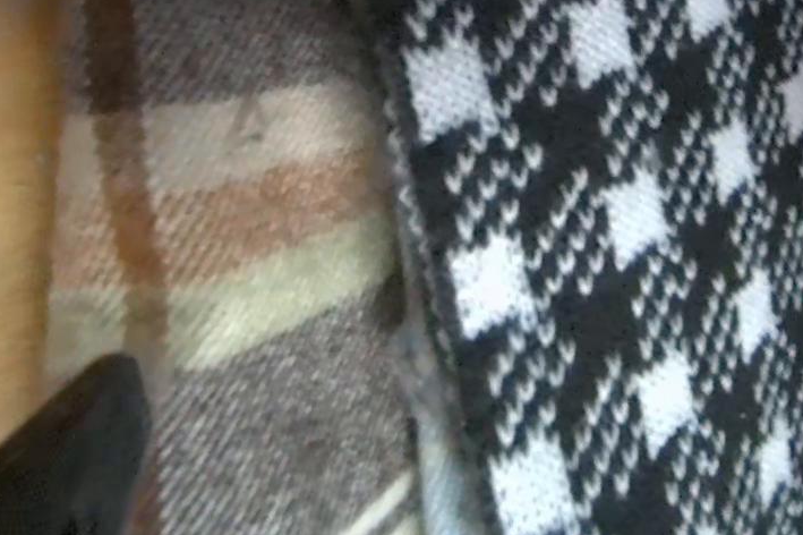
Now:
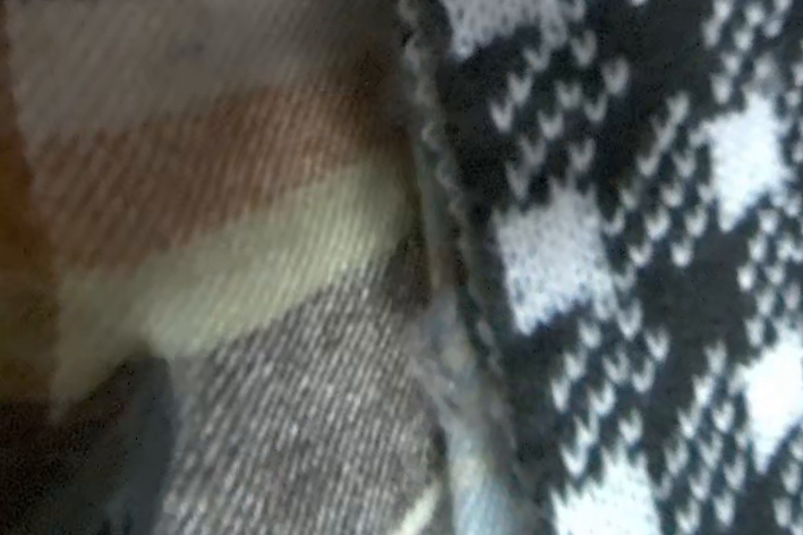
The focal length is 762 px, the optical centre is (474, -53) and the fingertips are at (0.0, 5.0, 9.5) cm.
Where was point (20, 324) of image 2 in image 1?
[142, 319]
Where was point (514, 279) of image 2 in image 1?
[462, 299]
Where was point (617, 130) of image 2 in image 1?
[535, 194]
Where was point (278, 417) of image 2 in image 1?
[297, 397]
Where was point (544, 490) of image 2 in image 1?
[483, 456]
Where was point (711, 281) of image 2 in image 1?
[609, 307]
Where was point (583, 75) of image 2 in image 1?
[511, 155]
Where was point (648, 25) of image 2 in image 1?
[557, 120]
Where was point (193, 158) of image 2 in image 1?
[252, 210]
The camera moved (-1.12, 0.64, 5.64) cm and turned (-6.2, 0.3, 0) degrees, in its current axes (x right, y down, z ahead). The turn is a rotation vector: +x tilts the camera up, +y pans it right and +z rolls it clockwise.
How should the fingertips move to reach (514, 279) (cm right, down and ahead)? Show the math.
Match in image 1: (462, 299)
Lens distortion: small, but non-square pixels can throw off triangulation
Depth ≈ 10.8 cm
Right of the camera ≈ 0.6 cm
Down from the camera ≈ 4.4 cm
Offset = (right, down, depth) - fingertips = (0.6, 4.4, 10.8) - (0.0, 5.0, 9.5) = (0.6, -0.6, 1.3) cm
Between the fingers? maybe
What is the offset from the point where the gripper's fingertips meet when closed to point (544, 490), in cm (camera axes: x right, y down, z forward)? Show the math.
Match in image 1: (483, 456)
Lens distortion: small
Without the rotation = (483, 456) rotated by (6.2, -0.3, 0) degrees = (479, 344)
Disparity in y = 344 - 490 = -146 px
Pixels from centre = 344 - (-53) = 397 px
Depth = (focal length * move down - pixels from centre * move ahead) / disparity = (762 * 0.64 - 397 * 5.64) / (-146) = (487.68 - 2239.08) / (-146) = -1751.4 / (-146) = 12.0 cm
Right of the camera ≈ 1.1 cm
Down from the camera ≈ 8.0 cm
Offset = (right, down, depth) - fingertips = (1.1, 8.0, 12.0) - (0.0, 5.0, 9.5) = (1.1, 3.0, 2.5) cm
Between the fingers? no
